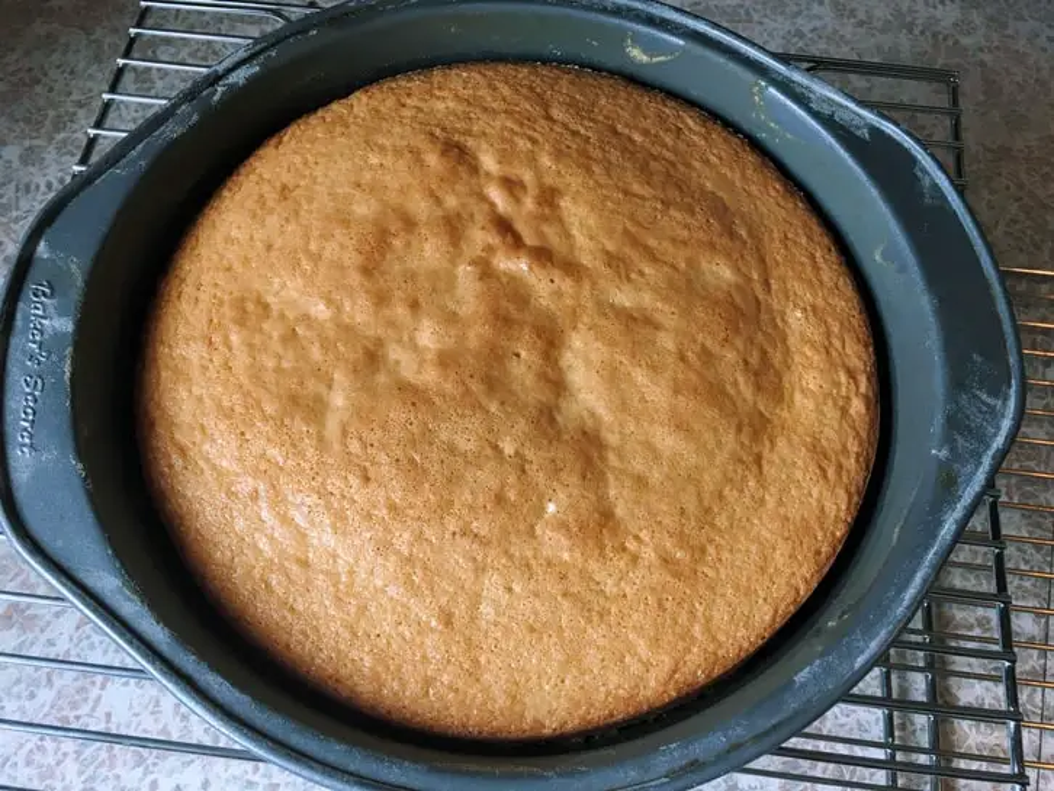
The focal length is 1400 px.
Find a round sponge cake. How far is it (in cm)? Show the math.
Pixel: (510, 401)
Edges: (138, 395), (876, 407)
Apparent span = √((876 − 138)² + (407 − 395)²) = 738 px
Actual span ≈ 22.3 cm
Distance from the camera = focal length × actual span / apparent span = 1400 × 22.3 / 738 = 42.3 cm
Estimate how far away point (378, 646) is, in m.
0.412
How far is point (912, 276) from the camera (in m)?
0.439
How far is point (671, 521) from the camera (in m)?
0.416
